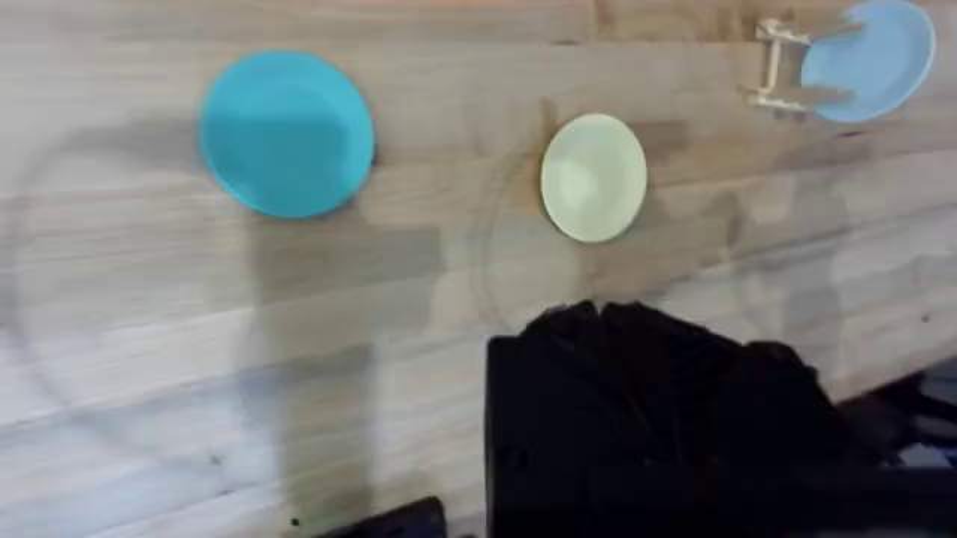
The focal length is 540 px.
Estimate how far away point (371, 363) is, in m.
0.43
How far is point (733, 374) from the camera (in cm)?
15.3
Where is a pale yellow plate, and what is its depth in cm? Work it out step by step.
Location: (594, 177)
Endpoints: (594, 114), (594, 242)
Apparent size = 242 - 114 = 128 px
Physical size ≈ 11.5 cm
Distance = focal length * physical size / apparent size = 540 * 11.5 / 128 = 48.5 cm
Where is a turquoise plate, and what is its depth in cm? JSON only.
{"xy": [287, 133], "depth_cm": 38.2}
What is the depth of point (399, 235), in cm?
43.0
